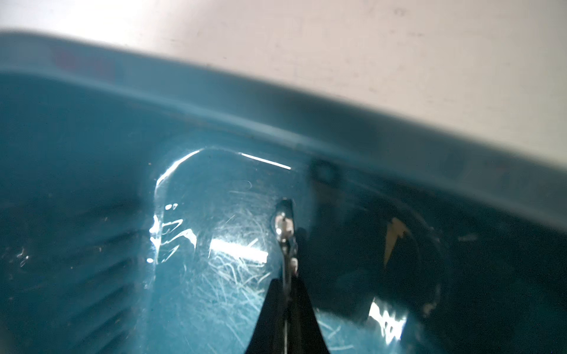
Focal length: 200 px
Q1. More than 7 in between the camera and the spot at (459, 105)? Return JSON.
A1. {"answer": false}

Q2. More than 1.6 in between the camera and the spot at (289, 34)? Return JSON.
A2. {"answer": true}

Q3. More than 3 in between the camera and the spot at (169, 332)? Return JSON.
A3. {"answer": true}

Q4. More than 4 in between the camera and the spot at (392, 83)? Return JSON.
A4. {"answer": false}

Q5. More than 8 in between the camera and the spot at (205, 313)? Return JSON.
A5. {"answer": false}

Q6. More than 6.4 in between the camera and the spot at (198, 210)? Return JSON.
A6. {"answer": false}

